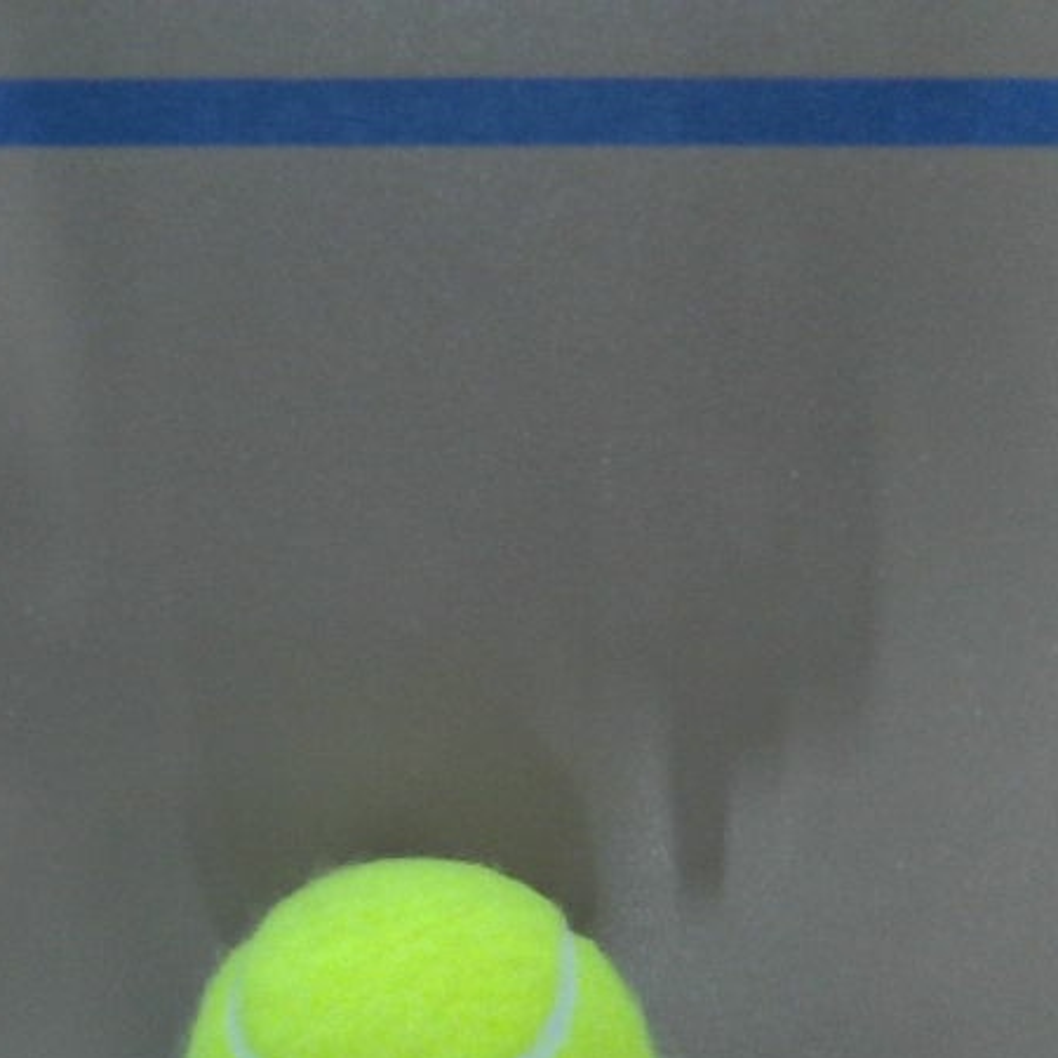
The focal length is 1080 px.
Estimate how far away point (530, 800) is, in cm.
19.3
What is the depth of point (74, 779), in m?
0.194
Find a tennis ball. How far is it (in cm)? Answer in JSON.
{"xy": [414, 993], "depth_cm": 14.5}
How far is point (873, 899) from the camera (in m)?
0.194
